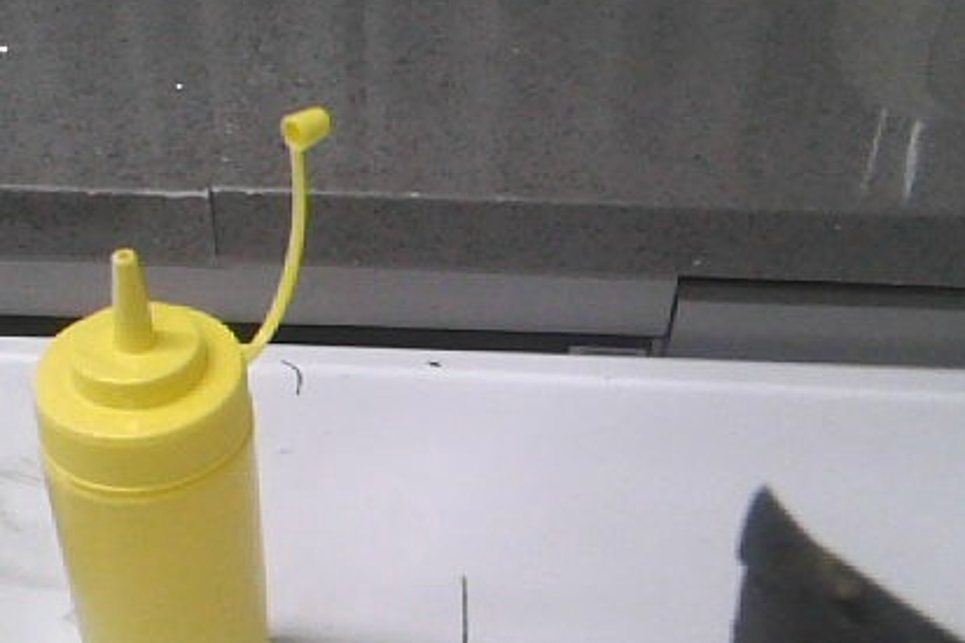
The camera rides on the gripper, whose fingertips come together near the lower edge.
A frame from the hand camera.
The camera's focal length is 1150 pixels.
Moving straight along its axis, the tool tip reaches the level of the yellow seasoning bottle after 181 mm.
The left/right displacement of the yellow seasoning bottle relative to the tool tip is 54 mm left.
